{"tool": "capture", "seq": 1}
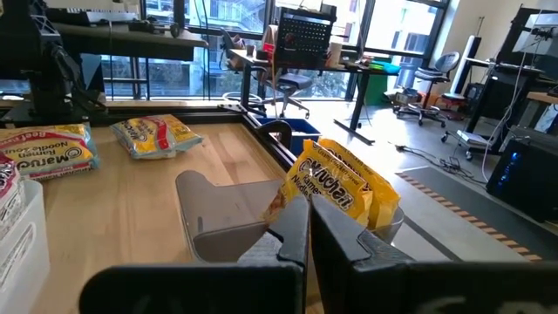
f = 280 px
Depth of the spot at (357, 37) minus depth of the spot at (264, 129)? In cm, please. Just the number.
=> 340.5
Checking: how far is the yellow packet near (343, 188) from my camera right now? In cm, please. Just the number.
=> 25.3
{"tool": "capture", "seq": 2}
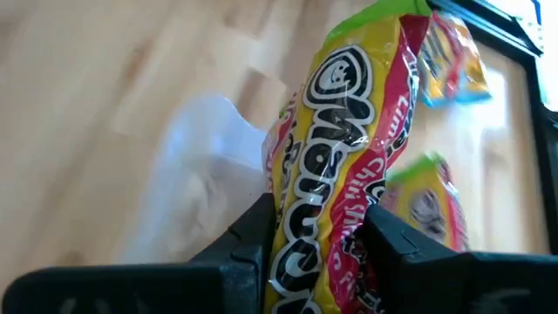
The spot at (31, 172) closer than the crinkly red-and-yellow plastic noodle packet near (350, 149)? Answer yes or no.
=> no
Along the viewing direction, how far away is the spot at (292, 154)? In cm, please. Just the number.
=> 8.6
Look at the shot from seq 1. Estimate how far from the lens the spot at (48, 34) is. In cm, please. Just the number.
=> 45.7
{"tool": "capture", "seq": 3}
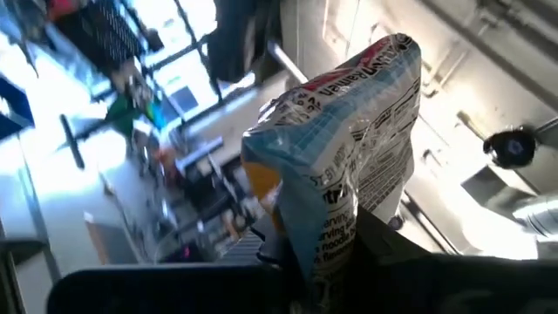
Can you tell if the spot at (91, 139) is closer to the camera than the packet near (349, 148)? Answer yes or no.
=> no
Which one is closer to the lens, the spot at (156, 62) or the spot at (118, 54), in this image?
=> spot at (118, 54)
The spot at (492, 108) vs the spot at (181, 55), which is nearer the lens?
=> spot at (492, 108)
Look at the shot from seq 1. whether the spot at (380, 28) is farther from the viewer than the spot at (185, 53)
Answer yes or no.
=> yes
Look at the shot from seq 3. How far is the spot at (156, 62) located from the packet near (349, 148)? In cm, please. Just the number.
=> 410.1
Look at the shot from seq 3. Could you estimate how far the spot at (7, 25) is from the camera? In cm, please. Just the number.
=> 250.1
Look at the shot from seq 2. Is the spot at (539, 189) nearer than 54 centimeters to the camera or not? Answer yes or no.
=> yes
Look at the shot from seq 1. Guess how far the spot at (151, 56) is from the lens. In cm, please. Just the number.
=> 83.8
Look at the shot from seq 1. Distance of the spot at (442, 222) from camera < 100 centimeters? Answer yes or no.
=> no
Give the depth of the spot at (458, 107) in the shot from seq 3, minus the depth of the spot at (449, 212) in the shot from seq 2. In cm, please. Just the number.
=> 212.2
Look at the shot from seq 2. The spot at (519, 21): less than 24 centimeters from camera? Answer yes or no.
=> no
